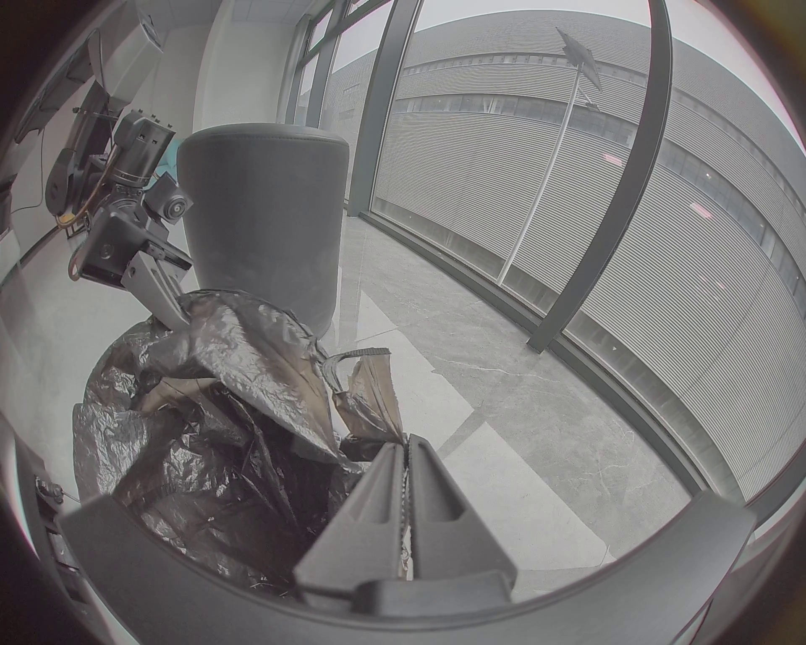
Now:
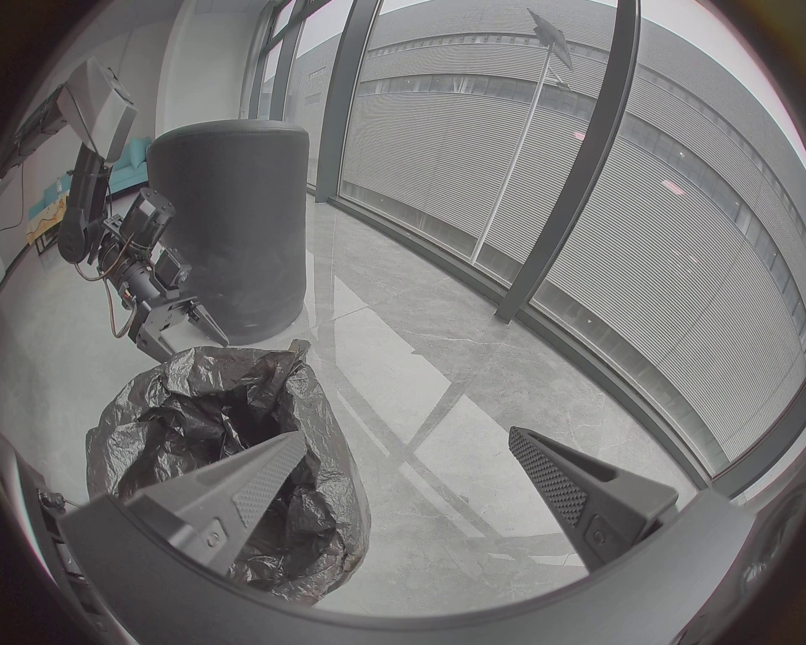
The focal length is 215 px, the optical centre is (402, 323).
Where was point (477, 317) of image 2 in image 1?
[509, 345]
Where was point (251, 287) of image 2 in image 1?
[279, 301]
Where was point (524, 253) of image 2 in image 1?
[559, 280]
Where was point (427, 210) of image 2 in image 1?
[460, 231]
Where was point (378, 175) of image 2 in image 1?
[411, 193]
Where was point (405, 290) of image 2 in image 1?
[435, 312]
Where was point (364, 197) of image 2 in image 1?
[395, 214]
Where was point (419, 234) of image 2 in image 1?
[450, 255]
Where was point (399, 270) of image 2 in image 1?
[429, 291]
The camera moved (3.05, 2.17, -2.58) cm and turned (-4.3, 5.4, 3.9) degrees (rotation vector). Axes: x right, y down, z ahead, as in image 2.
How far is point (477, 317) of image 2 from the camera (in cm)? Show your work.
Match in image 1: (509, 345)
Lens distortion: small
With the camera's turn undone = (509, 345) rotated by (4.3, -5.4, -3.9) degrees = (485, 322)
Parallax in x = 485 − 477 = 8 px, too small to triangulate
Depth by eye ≈ 74.9 cm
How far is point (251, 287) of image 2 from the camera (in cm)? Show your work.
Match in image 1: (279, 301)
Lens distortion: too large to triangulate
Depth by eye ≈ 36.5 cm
